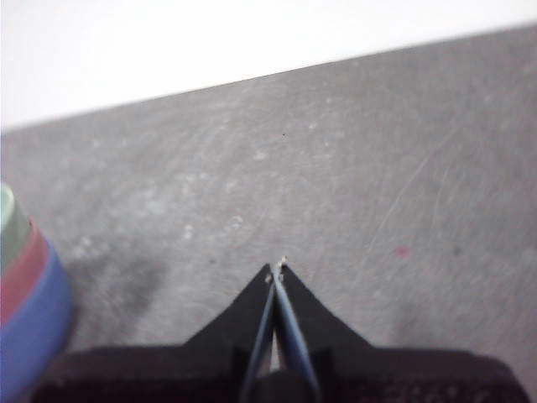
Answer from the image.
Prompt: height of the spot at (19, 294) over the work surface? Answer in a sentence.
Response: Its height is 3.1 inches.

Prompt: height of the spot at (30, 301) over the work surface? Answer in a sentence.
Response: It's 2.7 inches up.

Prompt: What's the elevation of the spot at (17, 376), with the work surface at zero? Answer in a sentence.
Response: It's 1.4 inches up.

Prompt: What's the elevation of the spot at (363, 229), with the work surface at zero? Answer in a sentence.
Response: It's 0.0 inches up.

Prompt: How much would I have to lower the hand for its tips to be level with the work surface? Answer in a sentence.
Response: The tips are 4.7 inches up.

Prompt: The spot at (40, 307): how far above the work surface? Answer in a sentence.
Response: Its height is 2.4 inches.

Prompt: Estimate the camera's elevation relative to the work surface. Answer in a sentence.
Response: It's 8.4 inches up.

